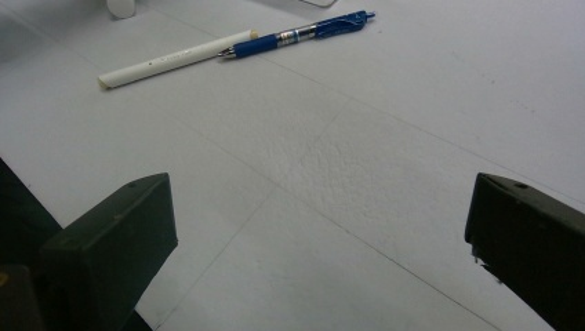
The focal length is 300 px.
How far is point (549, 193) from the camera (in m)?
0.177
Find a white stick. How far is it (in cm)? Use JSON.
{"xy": [206, 51], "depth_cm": 27.3}
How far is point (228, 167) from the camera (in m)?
0.211
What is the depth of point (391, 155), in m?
0.202
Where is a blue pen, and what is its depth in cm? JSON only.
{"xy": [348, 24], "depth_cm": 26.8}
